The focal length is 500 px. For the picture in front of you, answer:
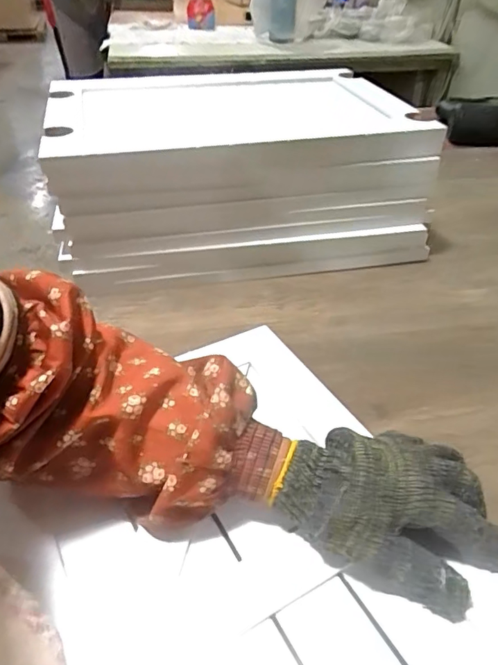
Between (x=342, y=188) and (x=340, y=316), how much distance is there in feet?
0.47

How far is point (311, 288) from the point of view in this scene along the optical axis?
1.873 feet

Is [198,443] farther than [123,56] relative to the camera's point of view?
No

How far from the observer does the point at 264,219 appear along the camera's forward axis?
547mm

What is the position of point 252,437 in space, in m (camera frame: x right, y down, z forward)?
(0.002, 0.068, 0.322)

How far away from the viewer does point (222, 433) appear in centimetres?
30.0

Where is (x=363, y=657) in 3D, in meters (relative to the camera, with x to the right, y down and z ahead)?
(0.063, 0.179, 0.276)

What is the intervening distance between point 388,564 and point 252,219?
36.8cm

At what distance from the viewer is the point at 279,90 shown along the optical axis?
706 millimetres

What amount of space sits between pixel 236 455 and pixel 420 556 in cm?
12.4

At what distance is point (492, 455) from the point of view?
0.40 metres

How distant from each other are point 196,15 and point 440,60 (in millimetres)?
1046

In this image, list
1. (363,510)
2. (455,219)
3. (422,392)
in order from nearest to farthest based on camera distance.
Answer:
1. (363,510)
2. (422,392)
3. (455,219)

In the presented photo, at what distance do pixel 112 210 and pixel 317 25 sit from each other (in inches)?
71.88

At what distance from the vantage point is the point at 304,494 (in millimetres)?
308

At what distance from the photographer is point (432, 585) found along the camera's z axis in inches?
11.36

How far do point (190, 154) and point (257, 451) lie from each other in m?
0.31

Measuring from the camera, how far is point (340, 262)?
59.5 centimetres

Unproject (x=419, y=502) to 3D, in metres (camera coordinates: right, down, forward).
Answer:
(0.100, 0.099, 0.292)

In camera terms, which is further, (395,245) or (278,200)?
(395,245)

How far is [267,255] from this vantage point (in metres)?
0.57

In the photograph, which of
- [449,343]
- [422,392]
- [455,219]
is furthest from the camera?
[455,219]
